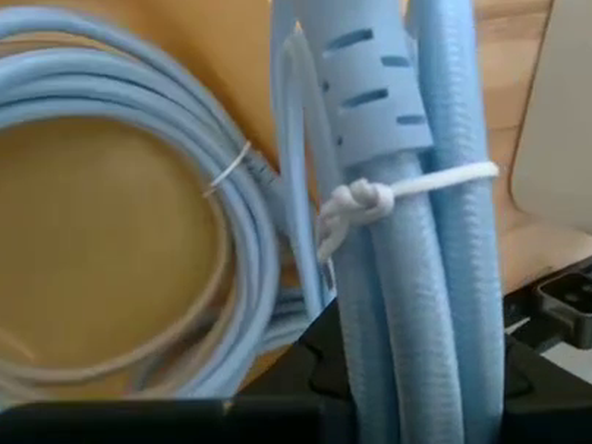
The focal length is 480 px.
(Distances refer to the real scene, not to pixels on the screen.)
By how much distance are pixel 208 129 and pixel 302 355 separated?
0.442 ft

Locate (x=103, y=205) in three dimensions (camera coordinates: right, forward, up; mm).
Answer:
(-78, 202, 7)

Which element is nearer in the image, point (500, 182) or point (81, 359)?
point (81, 359)

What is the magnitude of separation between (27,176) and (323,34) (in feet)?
0.56

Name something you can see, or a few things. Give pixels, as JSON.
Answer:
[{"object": "white tie", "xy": [378, 198]}, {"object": "light-blue cable", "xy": [415, 239]}]

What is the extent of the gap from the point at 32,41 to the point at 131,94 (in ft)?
0.11

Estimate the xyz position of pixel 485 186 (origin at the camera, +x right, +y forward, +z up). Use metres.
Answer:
(0.024, 0.058, 0.004)

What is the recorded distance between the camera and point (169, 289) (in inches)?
8.55

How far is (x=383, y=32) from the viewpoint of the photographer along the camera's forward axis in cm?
5.5

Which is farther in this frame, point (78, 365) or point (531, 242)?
point (531, 242)

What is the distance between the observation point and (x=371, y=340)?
0.06 m

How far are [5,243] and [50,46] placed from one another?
0.08 m

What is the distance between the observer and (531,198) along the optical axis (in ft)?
0.91

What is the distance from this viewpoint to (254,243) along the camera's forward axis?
0.632 feet

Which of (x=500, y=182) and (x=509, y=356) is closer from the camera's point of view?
(x=509, y=356)

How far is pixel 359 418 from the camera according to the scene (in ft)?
0.20

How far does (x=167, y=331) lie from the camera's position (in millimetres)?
213

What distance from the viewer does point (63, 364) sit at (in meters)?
0.21
